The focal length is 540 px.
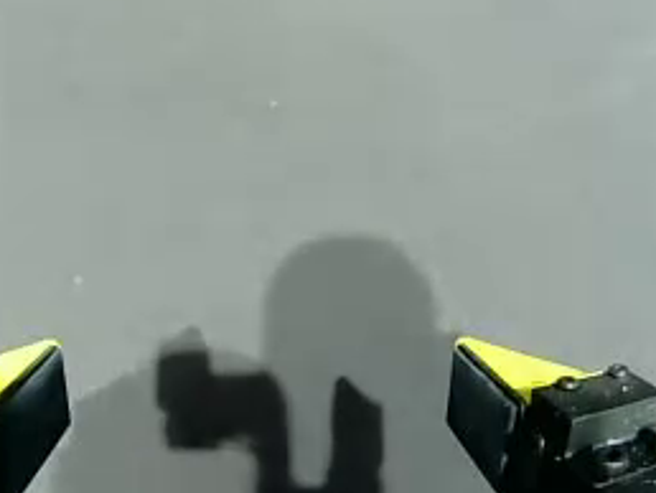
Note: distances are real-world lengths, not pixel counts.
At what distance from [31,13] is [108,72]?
6.6 centimetres

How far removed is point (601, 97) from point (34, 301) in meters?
0.312

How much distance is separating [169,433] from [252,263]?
3.25 inches

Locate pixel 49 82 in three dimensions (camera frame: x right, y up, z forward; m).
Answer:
(-0.140, 0.080, 0.237)

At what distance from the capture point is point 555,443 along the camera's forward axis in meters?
0.081

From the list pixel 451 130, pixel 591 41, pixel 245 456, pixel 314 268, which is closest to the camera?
pixel 245 456

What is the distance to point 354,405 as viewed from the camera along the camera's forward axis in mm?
224

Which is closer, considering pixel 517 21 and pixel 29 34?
pixel 29 34

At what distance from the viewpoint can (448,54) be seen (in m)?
0.265

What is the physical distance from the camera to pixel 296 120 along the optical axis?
0.248m

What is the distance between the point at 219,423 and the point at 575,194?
201mm

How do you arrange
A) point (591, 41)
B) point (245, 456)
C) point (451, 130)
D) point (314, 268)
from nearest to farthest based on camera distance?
point (245, 456), point (314, 268), point (451, 130), point (591, 41)

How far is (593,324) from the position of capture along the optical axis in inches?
9.57

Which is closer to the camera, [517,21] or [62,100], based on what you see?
[62,100]

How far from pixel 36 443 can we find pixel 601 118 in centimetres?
29.5

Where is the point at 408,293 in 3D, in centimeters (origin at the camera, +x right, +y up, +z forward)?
(3.5, -2.1, 23.7)

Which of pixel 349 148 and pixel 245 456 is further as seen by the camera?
pixel 349 148

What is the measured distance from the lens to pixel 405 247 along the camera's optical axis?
241 mm

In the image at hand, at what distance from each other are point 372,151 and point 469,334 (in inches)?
3.76

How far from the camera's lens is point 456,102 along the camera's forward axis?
0.851 feet

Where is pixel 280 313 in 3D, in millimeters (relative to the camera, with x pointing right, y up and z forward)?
(-20, -29, 228)

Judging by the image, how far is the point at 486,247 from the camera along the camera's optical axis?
24.5 cm

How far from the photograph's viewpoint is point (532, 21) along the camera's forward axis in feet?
0.909
